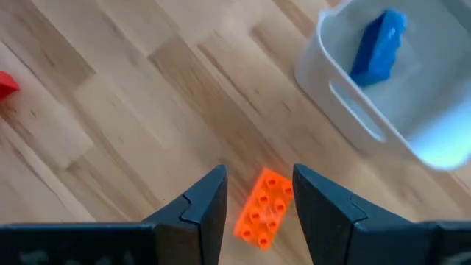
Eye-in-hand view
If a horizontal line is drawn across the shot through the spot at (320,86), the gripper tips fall below it.
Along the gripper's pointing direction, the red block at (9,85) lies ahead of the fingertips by 11 centimeters.
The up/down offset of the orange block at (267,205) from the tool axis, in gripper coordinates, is 8 centimeters down.
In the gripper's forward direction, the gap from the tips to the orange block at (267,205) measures 8 centimeters.
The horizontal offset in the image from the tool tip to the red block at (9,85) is 21 centimeters left.
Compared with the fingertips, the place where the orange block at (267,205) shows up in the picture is lower.
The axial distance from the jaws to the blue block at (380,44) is 13 centimeters.
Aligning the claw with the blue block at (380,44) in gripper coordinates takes 12 centimeters right and 6 centimeters up.
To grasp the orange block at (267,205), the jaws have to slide right.
